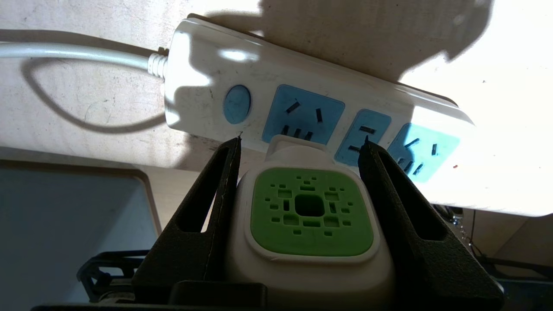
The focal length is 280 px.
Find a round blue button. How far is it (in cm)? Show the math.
Location: (236, 104)
Endpoints: (236, 85), (236, 124)
Size in the image = 124 − 85 = 39 px
Physical size ≈ 2.1 cm
Depth = focal length × physical size ÷ size in the image = 280 × 2.1 ÷ 39 = 15.1 cm
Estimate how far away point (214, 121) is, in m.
0.157
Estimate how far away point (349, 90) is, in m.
0.143
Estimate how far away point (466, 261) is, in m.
0.067
